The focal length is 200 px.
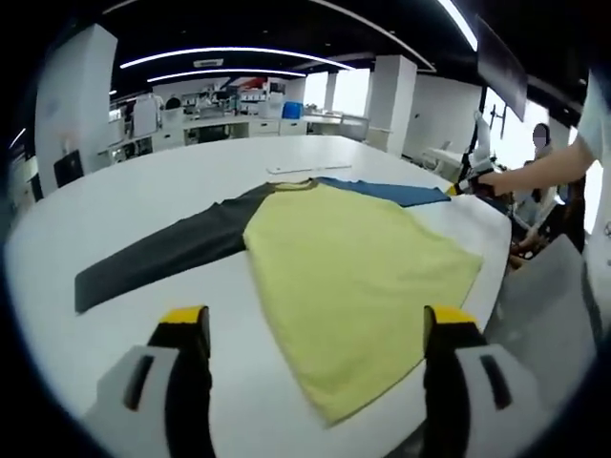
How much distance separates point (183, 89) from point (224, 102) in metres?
1.78

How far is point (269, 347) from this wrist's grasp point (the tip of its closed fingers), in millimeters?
87

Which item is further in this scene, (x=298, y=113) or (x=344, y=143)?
(x=298, y=113)

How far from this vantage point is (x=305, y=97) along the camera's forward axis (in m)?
6.57

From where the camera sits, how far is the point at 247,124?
2.16 m

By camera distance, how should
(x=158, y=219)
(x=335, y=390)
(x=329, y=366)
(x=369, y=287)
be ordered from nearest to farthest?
(x=335, y=390)
(x=329, y=366)
(x=369, y=287)
(x=158, y=219)

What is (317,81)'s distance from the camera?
6.12 metres

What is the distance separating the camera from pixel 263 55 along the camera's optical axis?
446.1 centimetres

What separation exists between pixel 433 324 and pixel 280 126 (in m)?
2.66

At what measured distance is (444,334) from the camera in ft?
0.21

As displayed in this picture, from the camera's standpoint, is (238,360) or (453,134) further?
(453,134)

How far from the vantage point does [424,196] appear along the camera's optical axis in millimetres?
535

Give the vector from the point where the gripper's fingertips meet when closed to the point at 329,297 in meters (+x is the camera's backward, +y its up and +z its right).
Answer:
(-0.094, -0.034, 0.020)

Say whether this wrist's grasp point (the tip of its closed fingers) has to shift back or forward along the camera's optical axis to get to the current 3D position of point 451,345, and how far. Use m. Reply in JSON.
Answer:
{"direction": "back", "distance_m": 0.068}

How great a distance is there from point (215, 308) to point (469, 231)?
0.54 meters

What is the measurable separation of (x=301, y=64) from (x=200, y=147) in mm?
6948

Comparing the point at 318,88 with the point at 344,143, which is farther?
the point at 318,88

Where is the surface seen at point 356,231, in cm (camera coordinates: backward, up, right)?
(-33.6, -1.4, 7.1)

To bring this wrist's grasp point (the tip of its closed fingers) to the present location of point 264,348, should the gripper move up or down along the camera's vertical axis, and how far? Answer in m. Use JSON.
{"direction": "down", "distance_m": 0.069}

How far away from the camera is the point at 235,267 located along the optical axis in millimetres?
243

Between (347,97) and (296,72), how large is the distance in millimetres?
2268

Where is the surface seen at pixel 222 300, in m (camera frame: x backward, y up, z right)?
(-0.199, -0.087, -0.103)

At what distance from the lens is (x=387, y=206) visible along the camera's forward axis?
0.42 meters

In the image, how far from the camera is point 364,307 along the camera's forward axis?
0.21 meters

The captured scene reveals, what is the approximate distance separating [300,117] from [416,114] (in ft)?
12.62

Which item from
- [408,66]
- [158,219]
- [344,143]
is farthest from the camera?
[408,66]

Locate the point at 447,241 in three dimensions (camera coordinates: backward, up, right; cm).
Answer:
(-34.1, -3.8, 26.7)
